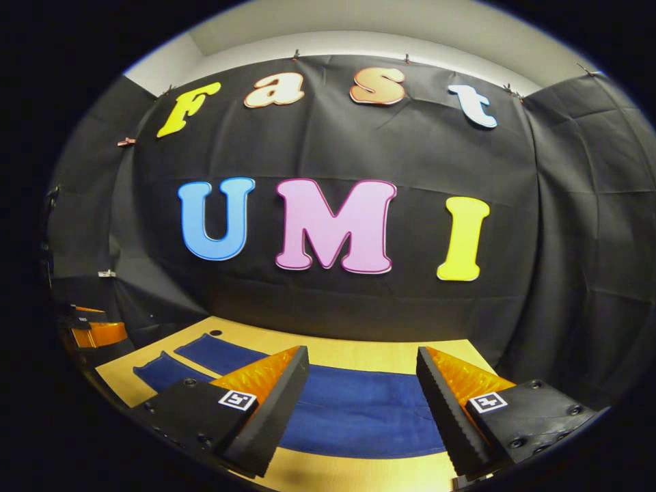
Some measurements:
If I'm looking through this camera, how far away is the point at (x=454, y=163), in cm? 63.5
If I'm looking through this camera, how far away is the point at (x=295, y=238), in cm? 72.6
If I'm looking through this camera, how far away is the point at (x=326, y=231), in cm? 70.7
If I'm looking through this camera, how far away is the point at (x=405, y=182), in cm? 66.1
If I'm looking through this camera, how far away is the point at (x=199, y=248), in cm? 76.0
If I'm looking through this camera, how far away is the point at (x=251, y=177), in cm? 72.8
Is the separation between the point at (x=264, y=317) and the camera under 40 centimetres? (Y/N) N.
